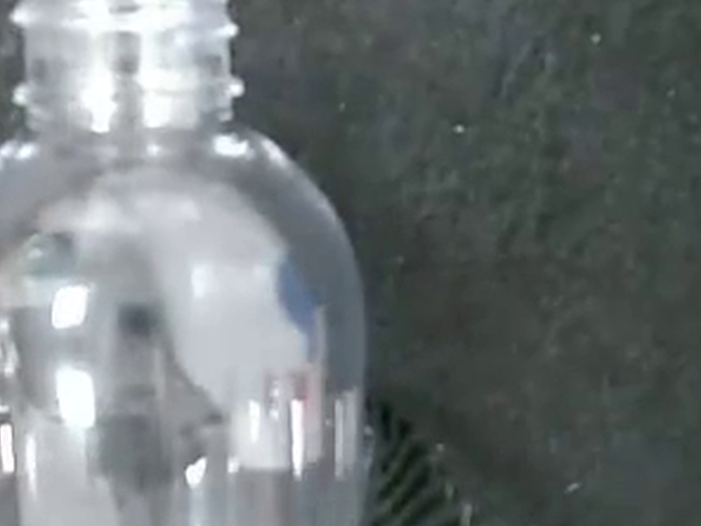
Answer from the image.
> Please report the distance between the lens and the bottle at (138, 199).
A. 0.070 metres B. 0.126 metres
B. 0.126 metres
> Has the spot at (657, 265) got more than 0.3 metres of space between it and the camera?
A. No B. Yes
A. No
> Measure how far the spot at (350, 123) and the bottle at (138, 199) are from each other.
0.027 metres.
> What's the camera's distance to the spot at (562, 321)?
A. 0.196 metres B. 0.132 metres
B. 0.132 metres
